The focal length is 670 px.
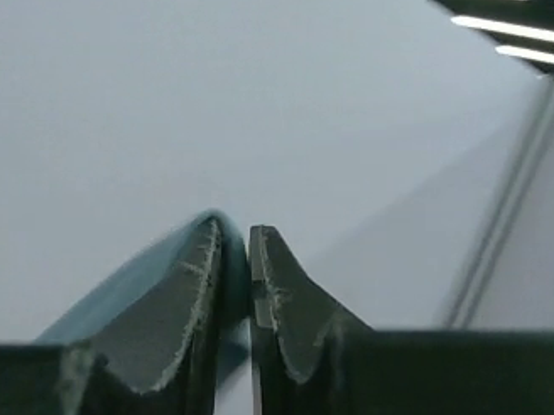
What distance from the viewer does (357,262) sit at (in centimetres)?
82.0

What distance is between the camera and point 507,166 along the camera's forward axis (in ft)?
3.085

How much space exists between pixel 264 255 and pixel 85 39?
0.450m

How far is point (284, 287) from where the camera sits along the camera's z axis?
10.3cm

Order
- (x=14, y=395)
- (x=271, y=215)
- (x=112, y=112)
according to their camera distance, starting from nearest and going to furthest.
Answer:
(x=14, y=395) → (x=112, y=112) → (x=271, y=215)

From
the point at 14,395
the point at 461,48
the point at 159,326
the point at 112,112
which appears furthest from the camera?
the point at 461,48

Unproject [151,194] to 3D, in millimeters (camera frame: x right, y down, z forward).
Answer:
(-116, -12, 608)

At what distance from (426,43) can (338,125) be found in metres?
0.149

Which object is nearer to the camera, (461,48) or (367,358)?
(367,358)

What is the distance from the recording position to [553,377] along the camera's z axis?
0.034 metres

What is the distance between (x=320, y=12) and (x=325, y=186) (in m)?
0.193

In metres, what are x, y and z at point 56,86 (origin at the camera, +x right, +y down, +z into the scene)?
(-0.177, -0.097, 0.519)

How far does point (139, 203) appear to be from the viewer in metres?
0.604

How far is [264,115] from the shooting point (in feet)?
2.147

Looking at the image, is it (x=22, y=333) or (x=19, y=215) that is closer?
(x=19, y=215)

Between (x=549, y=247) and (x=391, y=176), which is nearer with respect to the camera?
(x=391, y=176)

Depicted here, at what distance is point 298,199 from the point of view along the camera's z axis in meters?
0.723

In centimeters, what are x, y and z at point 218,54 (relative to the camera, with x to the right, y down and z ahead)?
(-5.4, -14.0, 59.8)

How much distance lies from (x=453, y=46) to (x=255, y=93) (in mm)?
284

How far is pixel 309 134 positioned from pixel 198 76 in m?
0.154

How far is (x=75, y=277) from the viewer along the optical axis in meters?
0.590

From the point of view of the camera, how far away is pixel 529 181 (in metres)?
0.975

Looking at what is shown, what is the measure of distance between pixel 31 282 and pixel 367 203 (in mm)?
396
